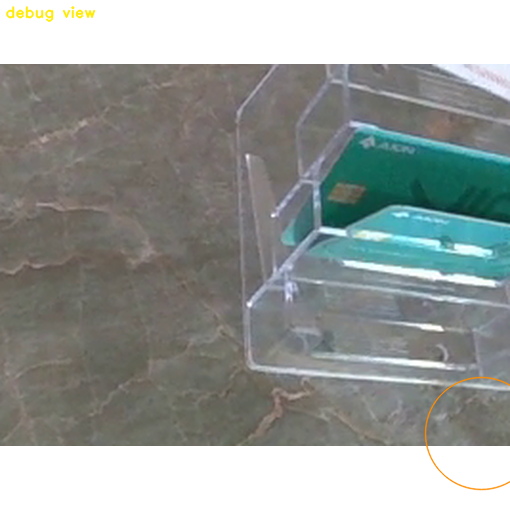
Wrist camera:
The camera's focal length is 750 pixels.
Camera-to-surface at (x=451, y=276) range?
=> It's about 26.5 cm away.
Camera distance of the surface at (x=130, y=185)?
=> 26.5 cm, roughly.
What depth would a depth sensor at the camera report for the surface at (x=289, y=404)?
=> It's 26.3 cm away.
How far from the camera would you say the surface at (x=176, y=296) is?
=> Maybe 25.8 cm.
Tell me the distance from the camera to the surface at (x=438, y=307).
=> 30.2 cm.
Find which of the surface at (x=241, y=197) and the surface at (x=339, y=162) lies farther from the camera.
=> The surface at (x=241, y=197).
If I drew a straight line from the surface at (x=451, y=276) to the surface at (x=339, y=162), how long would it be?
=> It's about 6.7 cm.
